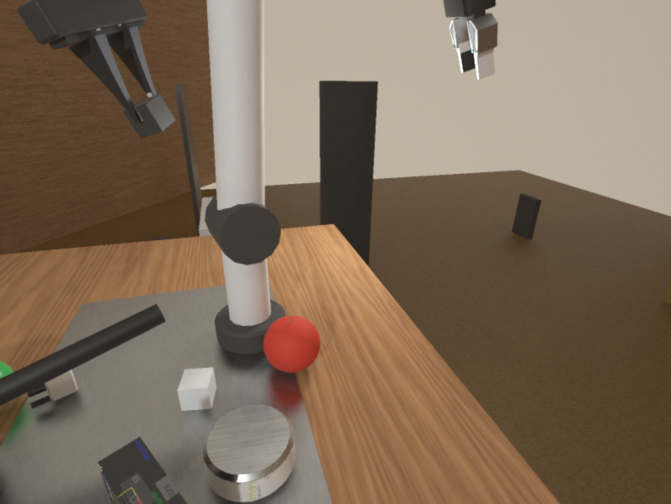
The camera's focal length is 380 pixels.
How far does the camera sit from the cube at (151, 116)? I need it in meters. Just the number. 0.426
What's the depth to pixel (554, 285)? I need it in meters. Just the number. 2.568
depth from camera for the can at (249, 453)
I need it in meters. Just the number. 0.346
